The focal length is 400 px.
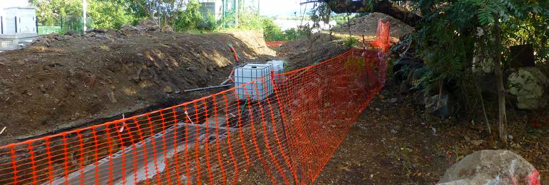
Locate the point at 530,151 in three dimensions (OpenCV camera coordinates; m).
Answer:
(3.39, 0.78, 5.24)

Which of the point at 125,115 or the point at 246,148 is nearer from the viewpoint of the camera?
the point at 246,148

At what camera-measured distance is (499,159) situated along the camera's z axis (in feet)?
11.0

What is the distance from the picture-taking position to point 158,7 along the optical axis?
19.8 meters

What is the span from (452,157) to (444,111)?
1.24m

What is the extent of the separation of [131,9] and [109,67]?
36.9ft

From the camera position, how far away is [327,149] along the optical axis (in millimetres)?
5289

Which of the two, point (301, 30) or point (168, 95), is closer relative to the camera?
point (301, 30)

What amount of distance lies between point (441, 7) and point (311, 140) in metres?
2.41

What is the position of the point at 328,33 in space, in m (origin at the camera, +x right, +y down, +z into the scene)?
(2.43, -2.66, 17.80)

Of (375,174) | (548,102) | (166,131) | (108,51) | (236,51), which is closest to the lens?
(375,174)

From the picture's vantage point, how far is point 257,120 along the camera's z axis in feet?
23.4

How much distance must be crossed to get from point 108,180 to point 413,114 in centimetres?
484

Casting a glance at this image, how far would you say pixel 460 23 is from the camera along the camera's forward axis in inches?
181

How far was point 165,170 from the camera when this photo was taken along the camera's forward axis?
4934 millimetres

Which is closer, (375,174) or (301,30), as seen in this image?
(375,174)

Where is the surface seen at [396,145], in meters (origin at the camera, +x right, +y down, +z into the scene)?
(1.74, 0.75, 5.62)

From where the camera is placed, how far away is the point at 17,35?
699 inches

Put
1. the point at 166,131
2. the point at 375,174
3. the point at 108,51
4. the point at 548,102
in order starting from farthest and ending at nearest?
the point at 108,51 → the point at 166,131 → the point at 548,102 → the point at 375,174

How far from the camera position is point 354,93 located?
7.11 meters

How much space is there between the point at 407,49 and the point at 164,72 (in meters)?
7.53

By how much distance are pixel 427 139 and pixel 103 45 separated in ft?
32.9

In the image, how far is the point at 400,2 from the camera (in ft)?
21.4
